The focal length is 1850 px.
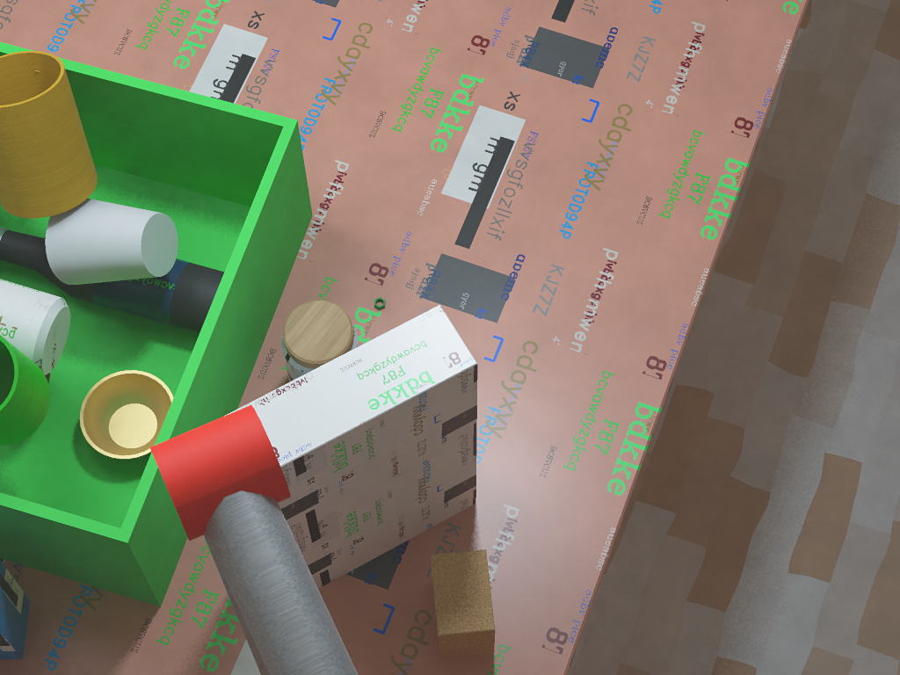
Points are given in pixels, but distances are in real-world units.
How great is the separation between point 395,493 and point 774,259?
3.498ft

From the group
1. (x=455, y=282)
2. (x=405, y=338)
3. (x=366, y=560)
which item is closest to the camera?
(x=405, y=338)

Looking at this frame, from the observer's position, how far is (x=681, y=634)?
2.208 m

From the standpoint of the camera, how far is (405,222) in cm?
174.1

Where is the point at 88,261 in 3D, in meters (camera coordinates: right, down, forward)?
(-0.310, -0.065, 1.581)

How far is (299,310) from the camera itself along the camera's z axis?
158.3 cm

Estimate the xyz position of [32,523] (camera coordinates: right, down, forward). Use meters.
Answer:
(-0.331, 0.147, 1.464)

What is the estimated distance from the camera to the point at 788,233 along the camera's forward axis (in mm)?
2437

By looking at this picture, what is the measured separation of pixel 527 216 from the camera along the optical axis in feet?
5.718

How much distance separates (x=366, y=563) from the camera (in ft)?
5.245

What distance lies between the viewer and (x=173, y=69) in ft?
5.958

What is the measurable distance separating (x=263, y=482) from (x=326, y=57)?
0.794 metres

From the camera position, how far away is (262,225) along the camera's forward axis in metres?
1.571

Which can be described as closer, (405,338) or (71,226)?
(405,338)

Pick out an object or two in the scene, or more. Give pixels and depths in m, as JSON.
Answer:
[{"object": "cup", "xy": [110, 243], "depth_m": 1.568}, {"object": "mug", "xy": [40, 138], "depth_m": 1.528}]

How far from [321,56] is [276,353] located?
12.74 inches

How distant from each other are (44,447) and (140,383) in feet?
0.335

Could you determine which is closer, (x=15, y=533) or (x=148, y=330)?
(x=15, y=533)
